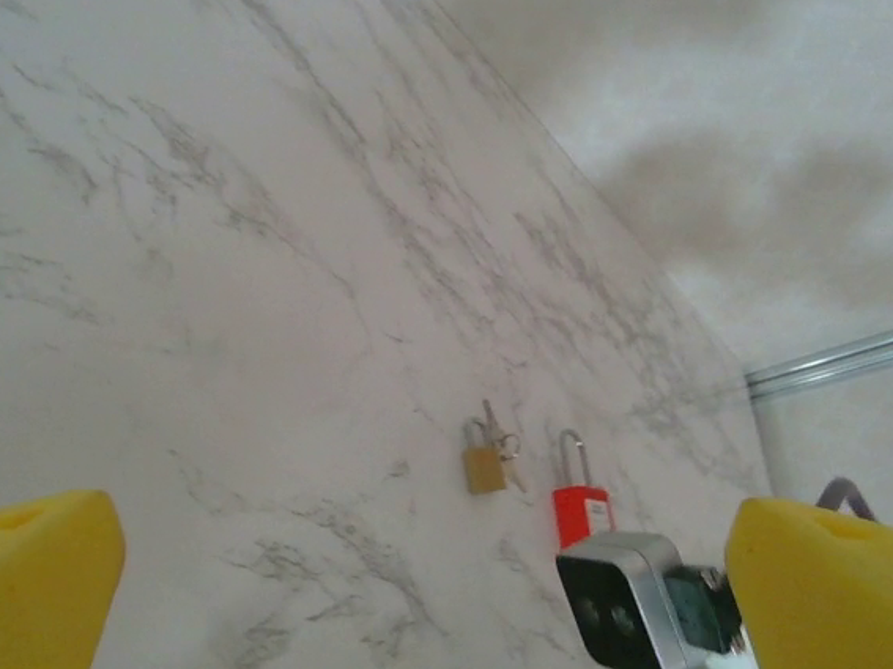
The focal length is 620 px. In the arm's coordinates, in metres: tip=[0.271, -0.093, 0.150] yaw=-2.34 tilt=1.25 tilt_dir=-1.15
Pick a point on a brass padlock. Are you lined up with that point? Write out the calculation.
Brass padlock: pixel (481, 457)
Spot straight below the gripper: (62, 609)
Error right in the image ~ 0.187 m
Error up in the image ~ 0.099 m
Image right, in the arm's axes = (cos(yaw), sin(yaw)) = (cos(-2.34), sin(-2.34)) = (-0.696, -0.718)
Image up, in the arm's axes = (-sin(yaw), cos(yaw)) = (0.718, -0.696)
Move = error right * image right + error up * image up = 0.187 * (-0.696, -0.718) + 0.099 * (0.718, -0.696) = (-0.059, -0.203) m
Goal = tip + move = (0.271, -0.093) + (-0.059, -0.203) = (0.212, -0.296) m
Distance to move = sqrt((-0.059)**2 + (-0.203)**2) = 0.211 m
Lined up (within 0.02 m)? 0.211 >= 0.02, so no
